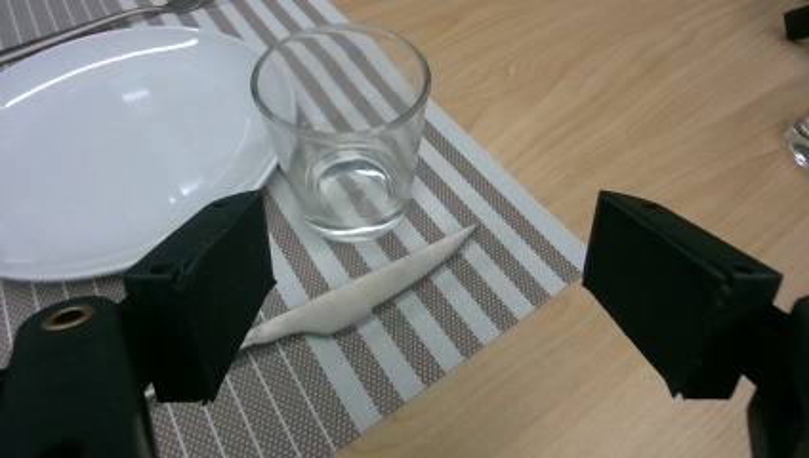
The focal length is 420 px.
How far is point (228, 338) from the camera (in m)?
0.081
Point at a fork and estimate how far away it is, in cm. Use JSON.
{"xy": [84, 29], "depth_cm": 32.0}
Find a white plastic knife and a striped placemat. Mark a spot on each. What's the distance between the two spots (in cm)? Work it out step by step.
White plastic knife: at (369, 294), depth ≈ 20.4 cm
Striped placemat: at (497, 224), depth ≈ 23.5 cm
Offset in the image plane ≈ 7.8 cm
Depth offset = 23.5 − 20.4 = 3.1 cm
Straight-line distance = √(offset in the image plane² + depth offset²) = √(7.8² + 3.1²) = 8.4 cm
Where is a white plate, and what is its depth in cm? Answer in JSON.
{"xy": [103, 144], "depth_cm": 25.7}
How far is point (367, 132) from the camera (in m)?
0.161
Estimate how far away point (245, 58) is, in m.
0.286
